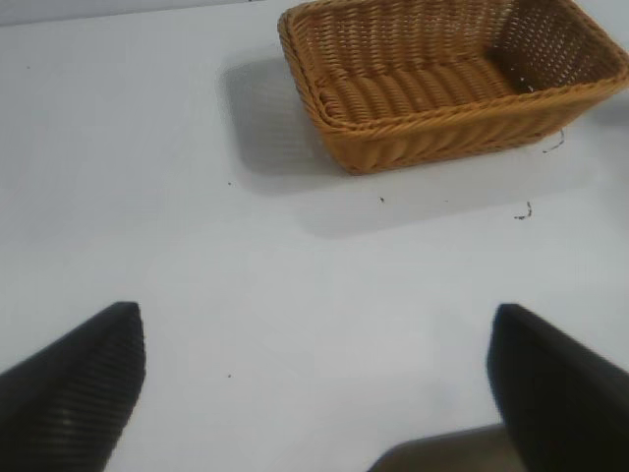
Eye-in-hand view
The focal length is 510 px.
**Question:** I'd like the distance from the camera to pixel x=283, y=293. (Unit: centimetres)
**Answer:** 37.6 centimetres.

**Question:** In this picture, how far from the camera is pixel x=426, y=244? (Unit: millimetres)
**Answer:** 405 millimetres.

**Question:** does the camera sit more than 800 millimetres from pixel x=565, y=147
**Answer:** No.

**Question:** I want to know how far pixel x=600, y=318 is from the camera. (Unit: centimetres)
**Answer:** 37.1 centimetres.

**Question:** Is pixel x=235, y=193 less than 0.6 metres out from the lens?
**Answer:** Yes.

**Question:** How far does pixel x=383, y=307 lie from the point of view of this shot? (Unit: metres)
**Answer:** 0.371 metres.

